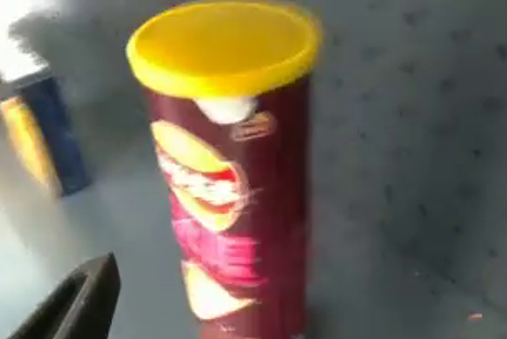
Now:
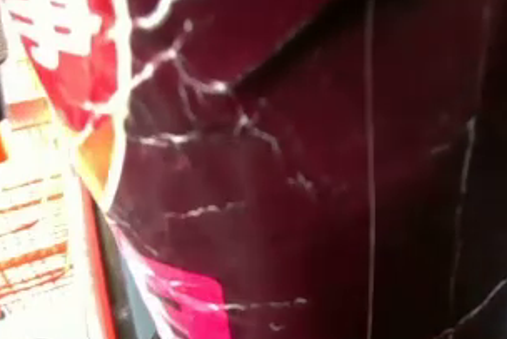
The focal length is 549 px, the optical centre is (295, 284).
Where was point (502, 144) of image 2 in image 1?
on the gripper
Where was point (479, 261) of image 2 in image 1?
on the gripper
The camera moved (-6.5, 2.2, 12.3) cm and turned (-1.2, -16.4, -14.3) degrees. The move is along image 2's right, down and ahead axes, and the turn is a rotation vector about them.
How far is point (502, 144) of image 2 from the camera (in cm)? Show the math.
Same point in image 1: it moves with the camera, so can't triangulate
Estimated depth ≈ 4.9 cm
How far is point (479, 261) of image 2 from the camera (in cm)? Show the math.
Same point in image 1: it moves with the camera, so can't triangulate
Estimated depth ≈ 5.8 cm
